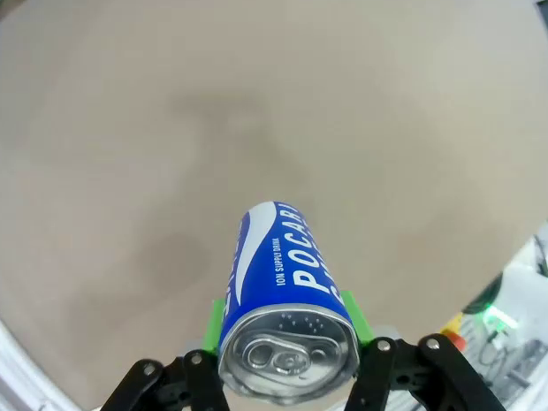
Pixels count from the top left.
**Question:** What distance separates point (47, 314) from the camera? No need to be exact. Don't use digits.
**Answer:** Two hundred sixty millimetres.

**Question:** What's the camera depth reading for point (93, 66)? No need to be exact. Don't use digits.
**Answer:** Two hundred forty-one millimetres.

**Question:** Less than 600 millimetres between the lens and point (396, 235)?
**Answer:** Yes.

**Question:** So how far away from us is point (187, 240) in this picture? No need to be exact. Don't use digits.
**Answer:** Two hundred eighty-three millimetres.

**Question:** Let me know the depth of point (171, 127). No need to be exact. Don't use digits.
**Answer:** Two hundred sixty-six millimetres.

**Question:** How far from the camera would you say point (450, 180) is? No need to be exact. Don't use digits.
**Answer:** Three hundred thirty-nine millimetres.

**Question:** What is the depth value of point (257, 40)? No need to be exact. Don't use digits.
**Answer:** Two hundred seventy-one millimetres.

